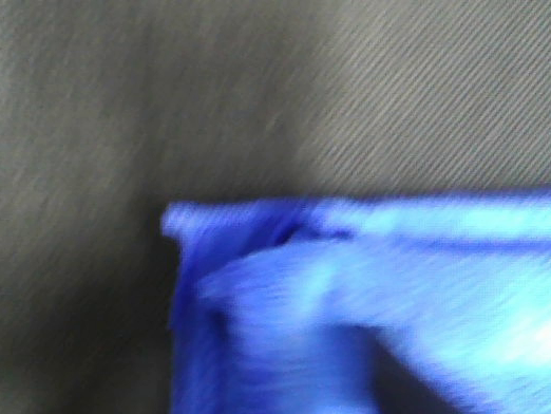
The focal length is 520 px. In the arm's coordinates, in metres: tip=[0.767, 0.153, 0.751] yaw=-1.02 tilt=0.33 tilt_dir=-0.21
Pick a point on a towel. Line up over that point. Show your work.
Towel: pixel (478, 289)
Going straight down, the gripper lands at: (263, 367)
Gap right in the image ≈ 0.057 m
Gap up in the image ≈ 0.017 m
Image right, in the arm's axes = (cos(yaw), sin(yaw)) = (cos(-1.02), sin(-1.02)) = (0.523, -0.852)
Image up, in the arm's axes = (-sin(yaw), cos(yaw)) = (0.852, 0.523)
Move = gap right × image right + gap up × image up = 0.057 × (0.523, -0.852) + 0.017 × (0.852, 0.523) = (0.044, -0.040) m
Target = tip + move = (0.767, 0.153) + (0.044, -0.040) = (0.811, 0.113) m
Length of the move = √(0.044² + (-0.040)²) = 0.059 m
Lined up before moving (within 0.02 m)? 0.059 ≥ 0.02, so no
